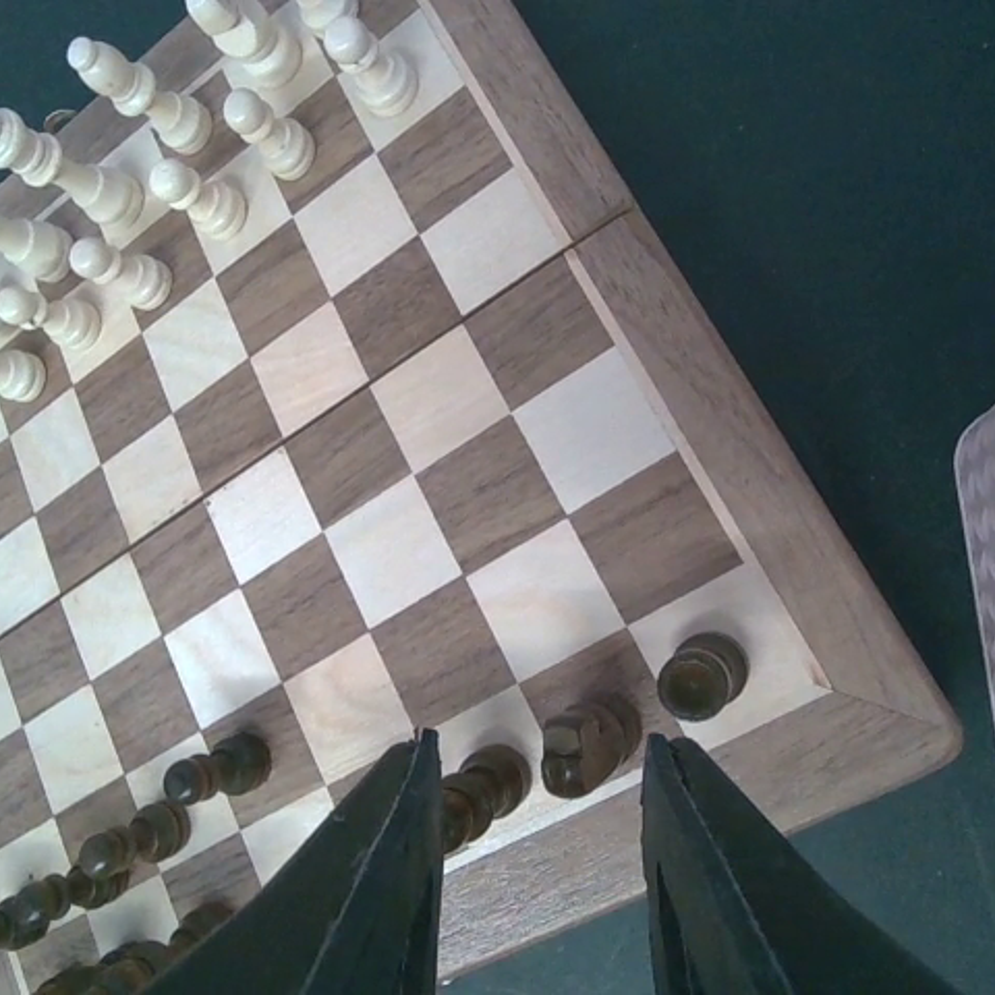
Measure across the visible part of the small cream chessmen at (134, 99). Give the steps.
Real size ~ 1.4 cm
Edges: (123, 115), (152, 74)
Size in pixels = sqrt((152 - 123)**2 + (115 - 74)**2) = 50 px
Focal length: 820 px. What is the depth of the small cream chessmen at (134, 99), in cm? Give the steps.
Distance from the camera = focal length * real size / size in pixels = 820 * 1.4 / 50 = 23.0 cm
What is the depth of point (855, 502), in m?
0.199
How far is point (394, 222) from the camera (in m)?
0.220
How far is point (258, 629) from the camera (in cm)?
22.3
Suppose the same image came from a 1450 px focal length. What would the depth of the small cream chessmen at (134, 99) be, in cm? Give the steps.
Distance from the camera = focal length * real size / size in pixels = 1450 * 1.4 / 50 = 40.6 cm
